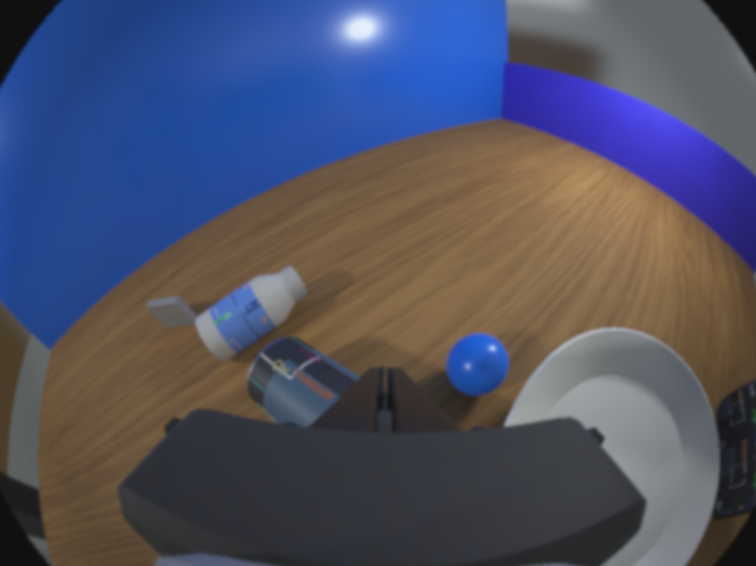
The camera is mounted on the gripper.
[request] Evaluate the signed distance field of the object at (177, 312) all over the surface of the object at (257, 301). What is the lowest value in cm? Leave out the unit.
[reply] 4.1
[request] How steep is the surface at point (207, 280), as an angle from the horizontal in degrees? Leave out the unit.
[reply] 0
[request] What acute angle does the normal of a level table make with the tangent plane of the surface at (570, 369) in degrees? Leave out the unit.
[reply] 48
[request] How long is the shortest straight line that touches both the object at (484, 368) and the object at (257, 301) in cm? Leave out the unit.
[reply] 12.2
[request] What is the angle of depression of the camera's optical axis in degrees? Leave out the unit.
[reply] 47
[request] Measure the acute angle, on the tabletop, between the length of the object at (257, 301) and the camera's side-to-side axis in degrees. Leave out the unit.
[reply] 39
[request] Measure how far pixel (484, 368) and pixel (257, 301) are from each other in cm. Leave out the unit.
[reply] 16.3
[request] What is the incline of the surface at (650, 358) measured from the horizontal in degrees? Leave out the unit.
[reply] 42
